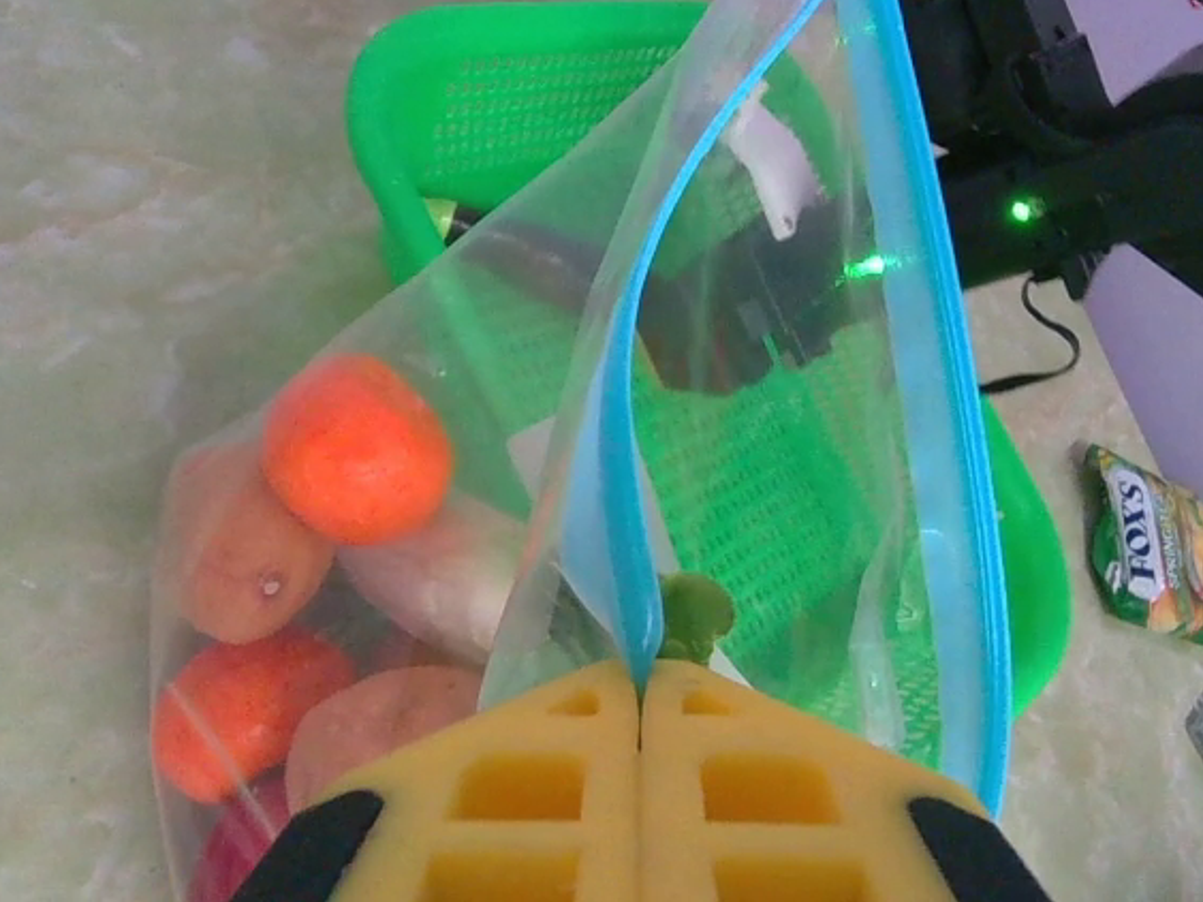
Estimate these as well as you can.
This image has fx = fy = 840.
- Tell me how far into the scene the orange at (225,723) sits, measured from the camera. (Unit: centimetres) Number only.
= 26.0
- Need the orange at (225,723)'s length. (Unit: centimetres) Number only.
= 6.3
